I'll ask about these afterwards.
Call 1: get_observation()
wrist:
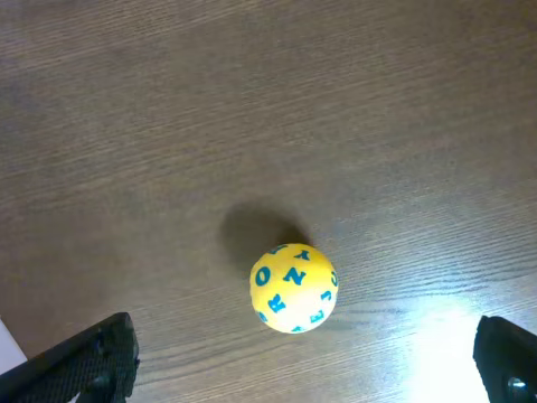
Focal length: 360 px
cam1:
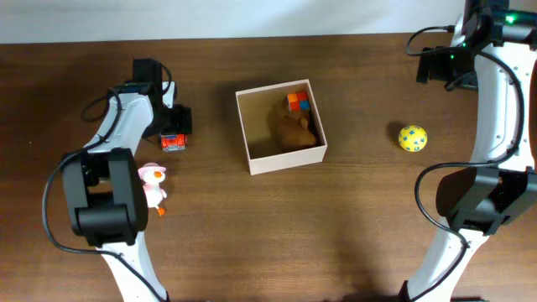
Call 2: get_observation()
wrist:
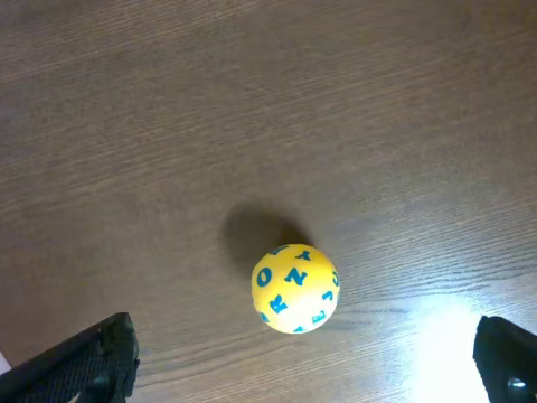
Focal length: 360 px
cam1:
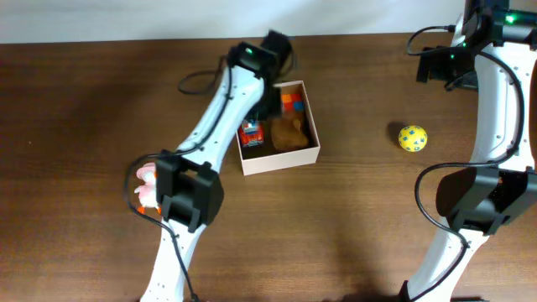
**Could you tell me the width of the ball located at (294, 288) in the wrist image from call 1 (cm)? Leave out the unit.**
6.3

